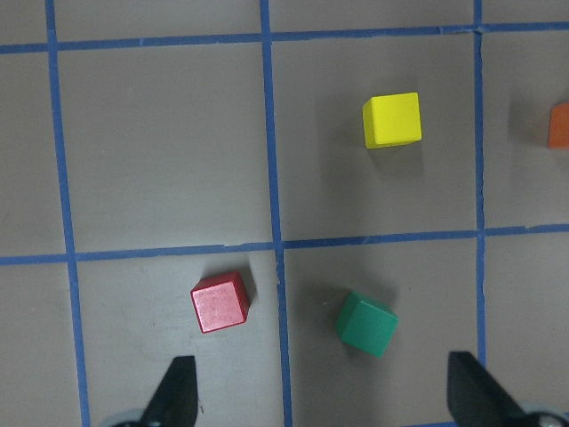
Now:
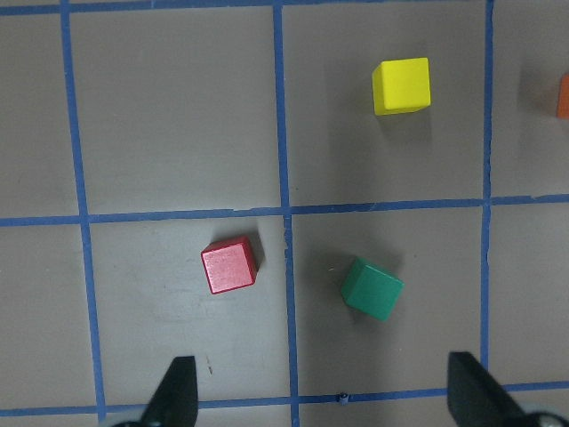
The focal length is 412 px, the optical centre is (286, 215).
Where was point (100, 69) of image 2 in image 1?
[88, 106]
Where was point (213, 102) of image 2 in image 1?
[203, 137]
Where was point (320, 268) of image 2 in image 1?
[313, 303]
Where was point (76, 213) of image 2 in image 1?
[63, 251]
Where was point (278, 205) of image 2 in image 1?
[270, 239]
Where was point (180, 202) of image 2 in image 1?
[170, 238]
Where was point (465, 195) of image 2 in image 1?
[458, 226]
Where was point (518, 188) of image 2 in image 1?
[511, 218]
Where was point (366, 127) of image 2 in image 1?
[357, 160]
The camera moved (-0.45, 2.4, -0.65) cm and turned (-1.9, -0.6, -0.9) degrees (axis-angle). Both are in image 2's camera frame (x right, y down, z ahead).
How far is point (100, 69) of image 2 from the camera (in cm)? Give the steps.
In image 1: (88, 106)
Lens distortion: small
Without the rotation = (88, 106) rotated by (1.9, 0.6, 0.9) degrees = (93, 89)
Parallax in y = 89 - 69 = 20 px
Pixels from centre = 89 - 215 = -126 px
Depth = (focal length * move down - pixels from centre * move ahead) / parallax = (412 * 2.4 - (-126) * (-0.65)) / 20 = (988.8 - 81.9) / 20 = 906.9 / 20 = 45.3 cm
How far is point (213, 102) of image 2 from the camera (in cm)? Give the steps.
In image 1: (203, 137)
Lens distortion: small
Without the rotation = (203, 137) rotated by (1.9, 0.6, 0.9) degrees = (208, 122)
Parallax in y = 122 - 102 = 20 px
Pixels from centre = 122 - 215 = -93 px
Depth = (focal length * move down - pixels from centre * move ahead) / parallax = (412 * 2.4 - (-93) * (-0.65)) / 20 = (988.8 - 60.45) / 20 = 928.35 / 20 = 46.4 cm
